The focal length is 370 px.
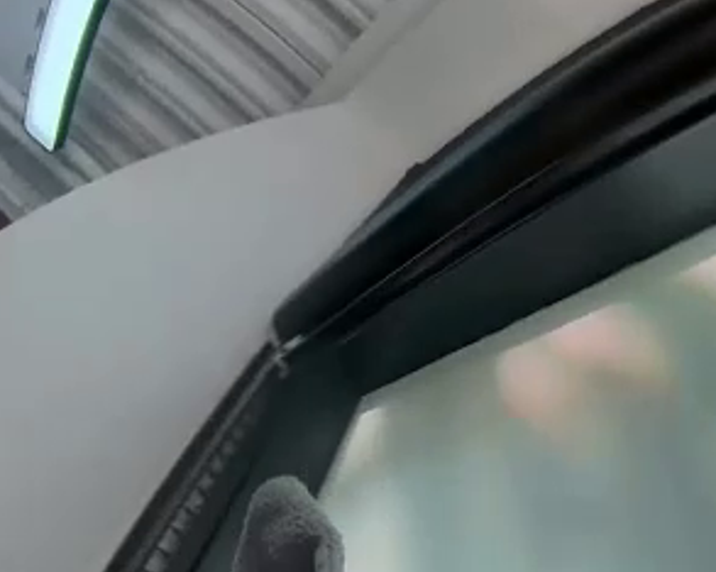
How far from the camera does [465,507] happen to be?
0.153 metres

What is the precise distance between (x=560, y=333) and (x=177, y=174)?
509 millimetres

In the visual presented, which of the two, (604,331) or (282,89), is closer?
(604,331)

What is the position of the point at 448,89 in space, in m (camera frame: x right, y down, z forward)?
(0.239, -0.539, 1.002)

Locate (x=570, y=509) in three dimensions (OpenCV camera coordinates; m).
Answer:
(0.087, 0.082, 0.116)

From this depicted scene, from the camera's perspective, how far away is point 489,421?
193mm

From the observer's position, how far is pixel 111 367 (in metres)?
0.300

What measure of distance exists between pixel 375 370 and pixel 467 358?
0.084 meters

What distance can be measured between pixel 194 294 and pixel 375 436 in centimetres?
27.0

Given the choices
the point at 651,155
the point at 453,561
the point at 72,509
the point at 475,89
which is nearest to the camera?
the point at 453,561

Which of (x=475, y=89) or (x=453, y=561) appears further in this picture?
(x=475, y=89)

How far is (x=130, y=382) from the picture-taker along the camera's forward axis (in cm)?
30.3

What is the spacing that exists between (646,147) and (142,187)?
1.655 ft

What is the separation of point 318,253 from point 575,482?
0.531 metres

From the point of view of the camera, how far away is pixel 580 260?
217 millimetres

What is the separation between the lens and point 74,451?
236mm

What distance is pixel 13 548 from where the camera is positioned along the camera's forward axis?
0.162 m

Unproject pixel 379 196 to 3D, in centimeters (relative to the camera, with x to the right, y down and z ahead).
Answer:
(5.1, -21.1, 90.3)

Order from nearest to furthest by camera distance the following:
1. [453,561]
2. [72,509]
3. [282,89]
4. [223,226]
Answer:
[453,561], [72,509], [223,226], [282,89]

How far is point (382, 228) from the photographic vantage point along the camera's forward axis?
26.8 centimetres

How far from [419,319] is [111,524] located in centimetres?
29.5

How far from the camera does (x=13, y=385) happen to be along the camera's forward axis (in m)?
0.234

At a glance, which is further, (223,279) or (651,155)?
(223,279)
